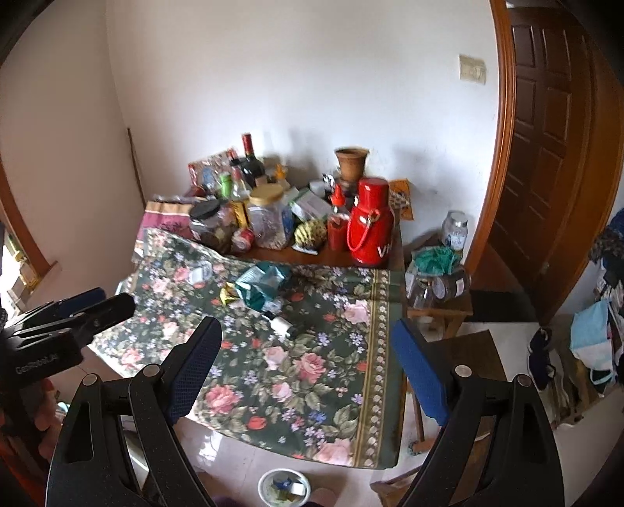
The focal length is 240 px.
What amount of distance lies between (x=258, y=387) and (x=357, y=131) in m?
0.73

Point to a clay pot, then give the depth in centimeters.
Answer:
(351,162), 51.5 centimeters

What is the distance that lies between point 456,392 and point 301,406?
12.74 inches

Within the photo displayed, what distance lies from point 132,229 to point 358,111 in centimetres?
112.9

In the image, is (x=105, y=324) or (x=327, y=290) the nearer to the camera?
(x=105, y=324)

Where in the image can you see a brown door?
(546, 156)

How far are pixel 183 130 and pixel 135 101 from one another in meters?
0.34

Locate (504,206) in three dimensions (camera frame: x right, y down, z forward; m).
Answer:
(1.492, -0.391, 1.304)

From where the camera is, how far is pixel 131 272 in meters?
0.99

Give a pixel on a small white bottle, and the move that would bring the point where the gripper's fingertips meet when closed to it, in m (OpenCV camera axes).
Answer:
[283,326], offset (-0.039, 0.085, 0.290)

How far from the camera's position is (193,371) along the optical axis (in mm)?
79

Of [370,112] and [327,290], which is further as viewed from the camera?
[370,112]

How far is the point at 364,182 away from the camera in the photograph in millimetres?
453

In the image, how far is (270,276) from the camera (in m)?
0.49

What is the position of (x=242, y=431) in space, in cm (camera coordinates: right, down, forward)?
(-9.7, 26.9, 29.4)

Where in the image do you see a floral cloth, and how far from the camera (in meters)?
(312, 374), 0.365 meters

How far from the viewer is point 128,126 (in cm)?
78.6

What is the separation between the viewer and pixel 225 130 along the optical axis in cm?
75.4

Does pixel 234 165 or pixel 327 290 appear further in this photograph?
pixel 234 165

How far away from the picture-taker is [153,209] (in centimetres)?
69.9

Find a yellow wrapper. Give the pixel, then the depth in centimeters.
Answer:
(228, 293), 50.2 centimeters

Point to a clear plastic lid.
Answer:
(200, 273)

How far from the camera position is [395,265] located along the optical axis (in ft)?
1.76
